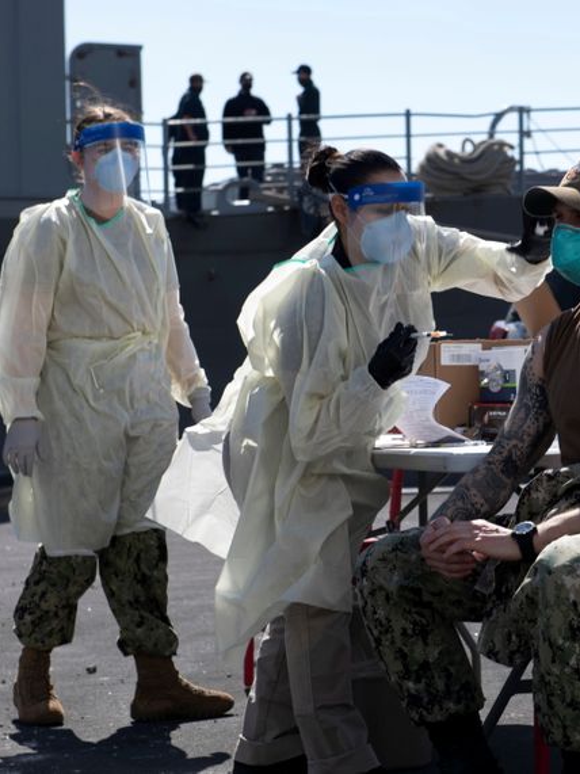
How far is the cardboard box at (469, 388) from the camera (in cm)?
539.8
